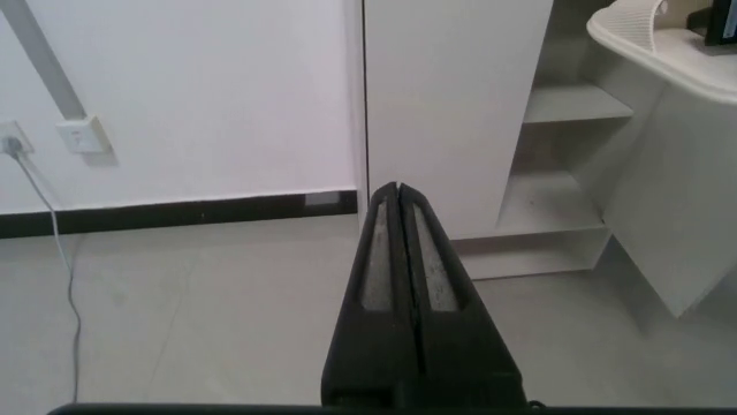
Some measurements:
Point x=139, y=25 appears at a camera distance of 0.63 metres.
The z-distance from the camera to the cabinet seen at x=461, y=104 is 0.51 metres.
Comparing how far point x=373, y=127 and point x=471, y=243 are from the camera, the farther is point x=471, y=243.
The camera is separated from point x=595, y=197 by 0.71 metres.
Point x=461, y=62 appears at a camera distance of 0.47 metres.
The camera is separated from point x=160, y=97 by 0.70 metres.
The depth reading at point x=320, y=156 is 0.81 metres.
